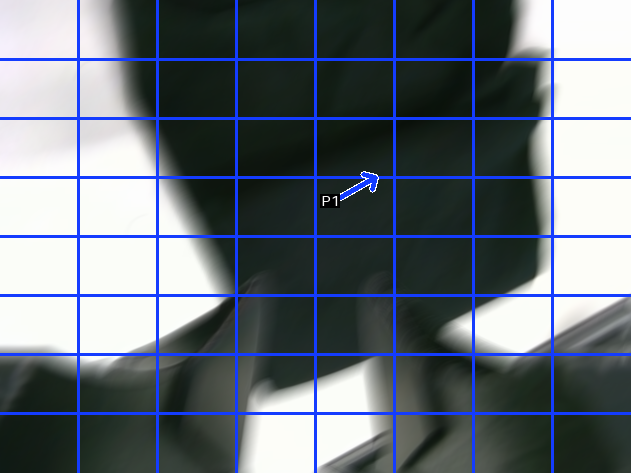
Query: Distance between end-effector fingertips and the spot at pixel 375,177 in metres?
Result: 0.131
